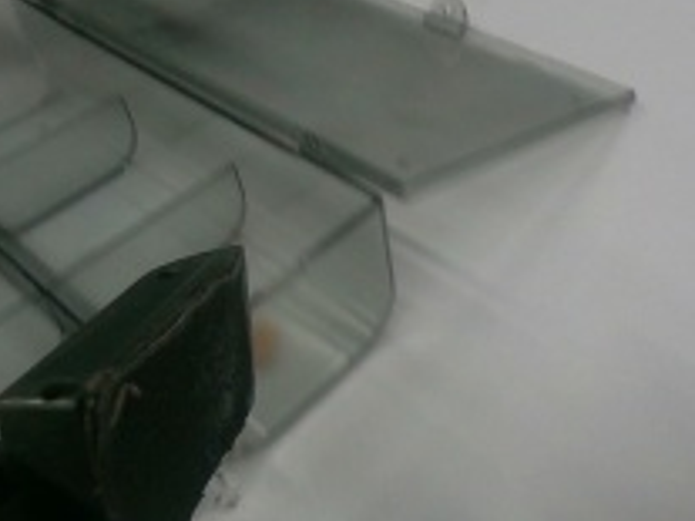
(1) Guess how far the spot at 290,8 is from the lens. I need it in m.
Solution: 0.331
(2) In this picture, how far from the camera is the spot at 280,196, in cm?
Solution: 20.6
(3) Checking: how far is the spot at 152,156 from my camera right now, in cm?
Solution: 25.8
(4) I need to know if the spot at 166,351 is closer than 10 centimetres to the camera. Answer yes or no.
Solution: yes
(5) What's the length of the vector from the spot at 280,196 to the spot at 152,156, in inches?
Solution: 2.8
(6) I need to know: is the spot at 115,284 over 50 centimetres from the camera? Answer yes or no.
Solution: no
